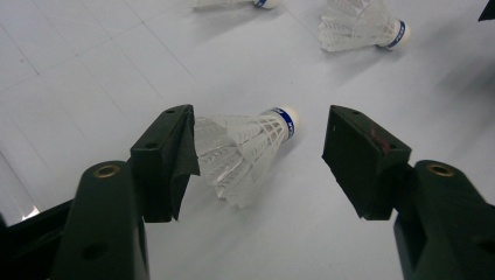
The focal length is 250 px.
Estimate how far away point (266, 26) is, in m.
0.237
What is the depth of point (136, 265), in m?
0.049
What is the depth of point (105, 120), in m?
0.184
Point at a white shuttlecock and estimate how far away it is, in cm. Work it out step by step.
Pixel: (360, 25)
Opposite edges: (320, 25), (408, 25)
Span in pixels = 408 - 320 = 88 px
True span: about 7.6 cm
Distance = focal length * true span / span in pixels = 250 * 7.6 / 88 = 21.6 cm
